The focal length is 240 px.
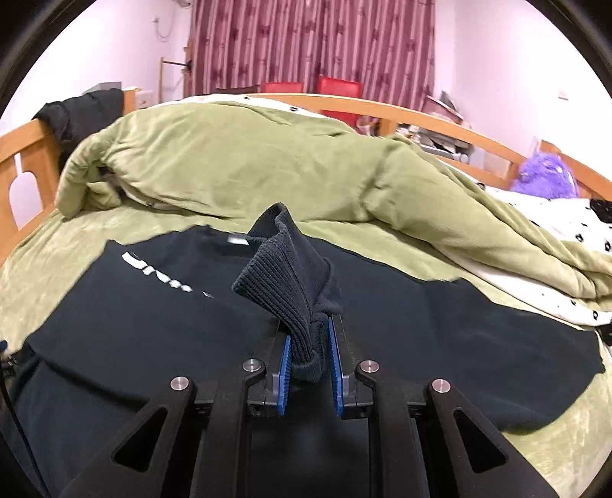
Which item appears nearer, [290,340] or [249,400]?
[249,400]

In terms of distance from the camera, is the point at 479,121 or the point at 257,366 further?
the point at 479,121

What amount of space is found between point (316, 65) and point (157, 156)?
1.86 m

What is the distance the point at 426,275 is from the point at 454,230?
98mm

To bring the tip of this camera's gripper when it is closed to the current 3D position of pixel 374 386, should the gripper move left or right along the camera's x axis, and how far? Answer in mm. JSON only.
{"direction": "right", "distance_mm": 21}

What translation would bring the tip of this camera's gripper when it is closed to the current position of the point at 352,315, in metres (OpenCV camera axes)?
(0.047, 0.026, 0.133)

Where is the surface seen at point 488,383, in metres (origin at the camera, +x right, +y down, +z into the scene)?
(0.193, 0.132, 0.175)

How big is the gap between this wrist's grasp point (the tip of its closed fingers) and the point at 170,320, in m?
0.18

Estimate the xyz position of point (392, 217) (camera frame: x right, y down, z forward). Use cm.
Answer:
(15.6, -8.3, 42.3)

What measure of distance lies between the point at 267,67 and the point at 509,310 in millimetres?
2317

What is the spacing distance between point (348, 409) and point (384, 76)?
2.37 m

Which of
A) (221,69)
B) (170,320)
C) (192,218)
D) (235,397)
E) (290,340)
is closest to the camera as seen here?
(235,397)

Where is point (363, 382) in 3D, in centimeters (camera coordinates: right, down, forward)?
(1.9, 4.2, 7.4)

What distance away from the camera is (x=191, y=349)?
19.7cm

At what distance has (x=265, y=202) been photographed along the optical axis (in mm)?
444

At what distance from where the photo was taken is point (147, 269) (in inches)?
10.95

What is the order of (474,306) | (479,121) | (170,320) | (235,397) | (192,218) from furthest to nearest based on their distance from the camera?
(479,121), (192,218), (474,306), (170,320), (235,397)

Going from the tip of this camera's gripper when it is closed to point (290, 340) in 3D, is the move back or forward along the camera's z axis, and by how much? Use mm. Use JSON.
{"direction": "back", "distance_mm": 26}

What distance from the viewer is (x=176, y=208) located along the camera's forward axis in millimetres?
458

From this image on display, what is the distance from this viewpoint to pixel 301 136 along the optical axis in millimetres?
524

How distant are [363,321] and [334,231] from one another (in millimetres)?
198

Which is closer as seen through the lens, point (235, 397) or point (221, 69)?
point (235, 397)

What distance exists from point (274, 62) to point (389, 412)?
233.7 centimetres

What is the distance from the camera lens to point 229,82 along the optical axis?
1619 mm

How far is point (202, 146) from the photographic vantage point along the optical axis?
449 mm

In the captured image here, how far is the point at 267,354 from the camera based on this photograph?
3.47 inches

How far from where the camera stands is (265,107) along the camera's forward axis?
57.9 cm
